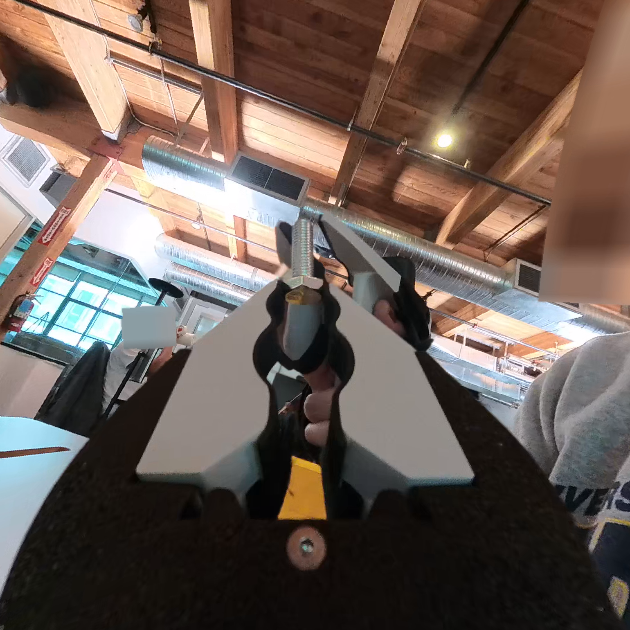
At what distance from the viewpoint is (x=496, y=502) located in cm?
6.0

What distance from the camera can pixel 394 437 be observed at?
0.071 meters

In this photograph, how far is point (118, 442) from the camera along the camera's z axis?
0.220 ft

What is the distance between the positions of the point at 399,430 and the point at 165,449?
5.0 centimetres

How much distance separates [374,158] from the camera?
3.210 metres

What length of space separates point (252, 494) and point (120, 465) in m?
0.045

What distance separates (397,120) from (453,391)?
127.63 inches

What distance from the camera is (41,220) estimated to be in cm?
444.9

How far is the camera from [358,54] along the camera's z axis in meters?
2.451

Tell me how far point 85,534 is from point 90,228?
226.18 inches

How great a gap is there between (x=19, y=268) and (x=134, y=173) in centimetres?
150.7

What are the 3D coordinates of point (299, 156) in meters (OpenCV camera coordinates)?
(-0.177, -1.646, 3.448)

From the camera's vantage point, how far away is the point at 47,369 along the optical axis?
372.9cm

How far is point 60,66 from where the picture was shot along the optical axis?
328.5 centimetres

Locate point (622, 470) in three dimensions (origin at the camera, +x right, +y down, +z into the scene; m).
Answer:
(0.211, 0.108, 0.235)

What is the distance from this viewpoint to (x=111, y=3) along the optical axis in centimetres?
260.1

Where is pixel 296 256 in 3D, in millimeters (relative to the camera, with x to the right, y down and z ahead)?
(-8, -25, 143)

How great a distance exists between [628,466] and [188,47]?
366.7 centimetres
